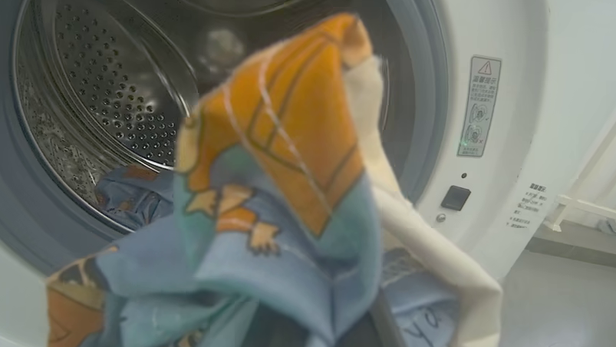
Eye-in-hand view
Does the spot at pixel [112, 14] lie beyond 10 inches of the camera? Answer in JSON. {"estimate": true}
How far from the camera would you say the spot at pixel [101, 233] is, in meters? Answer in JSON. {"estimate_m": 0.322}
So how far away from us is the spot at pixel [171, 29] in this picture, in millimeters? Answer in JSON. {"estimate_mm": 483}
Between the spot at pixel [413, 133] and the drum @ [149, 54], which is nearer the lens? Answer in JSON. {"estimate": "spot at pixel [413, 133]"}
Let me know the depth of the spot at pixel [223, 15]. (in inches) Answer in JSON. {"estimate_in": 18.9}
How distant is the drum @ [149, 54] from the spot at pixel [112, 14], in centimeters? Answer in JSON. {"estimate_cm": 6.2}
